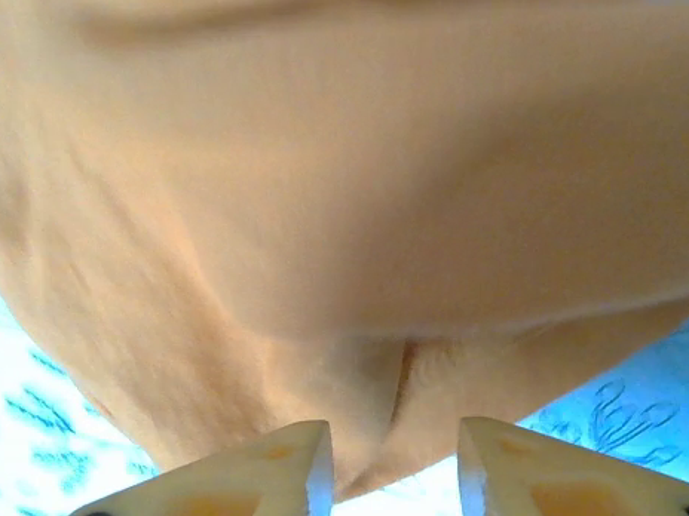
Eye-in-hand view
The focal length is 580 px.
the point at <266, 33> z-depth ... 12.3 centimetres
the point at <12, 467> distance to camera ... 18.1 centimetres
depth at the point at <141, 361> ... 15.2 centimetres
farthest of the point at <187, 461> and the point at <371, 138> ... the point at <187, 461>
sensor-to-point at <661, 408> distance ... 11.0 centimetres
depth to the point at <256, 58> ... 12.4 centimetres
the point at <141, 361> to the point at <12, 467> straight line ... 6.6 centimetres
